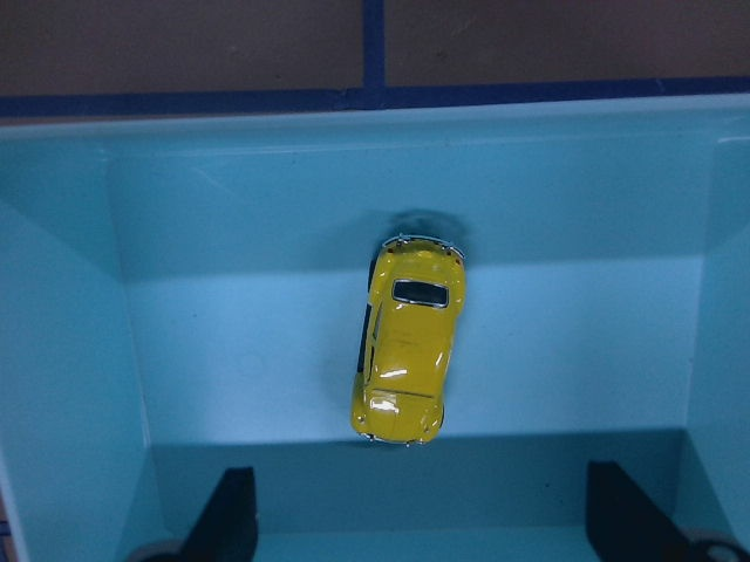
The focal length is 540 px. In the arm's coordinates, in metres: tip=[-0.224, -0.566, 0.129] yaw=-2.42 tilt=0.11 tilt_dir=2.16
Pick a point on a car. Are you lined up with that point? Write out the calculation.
Car: pixel (417, 275)
Spot straight below the gripper: (406, 367)
Offset right in the picture ≈ 0.006 m
Offset up in the picture ≈ 0.043 m
Picture right, in the arm's axes = (cos(yaw), sin(yaw)) = (cos(-2.42), sin(-2.42)) = (-0.751, -0.661)
Picture up, in the arm's axes = (-sin(yaw), cos(yaw)) = (0.661, -0.751)
Move = offset right × picture right + offset up × picture up = 0.006 × (-0.751, -0.661) + 0.043 × (0.661, -0.751) = (0.024, -0.036) m
Goal = tip + move = (-0.224, -0.566) + (0.024, -0.036) = (-0.200, -0.602) m
Distance to move = √(0.024² + (-0.036)²) = 0.043 m
Lined up (within 0.02 m)? 0.043 ≥ 0.02, so no
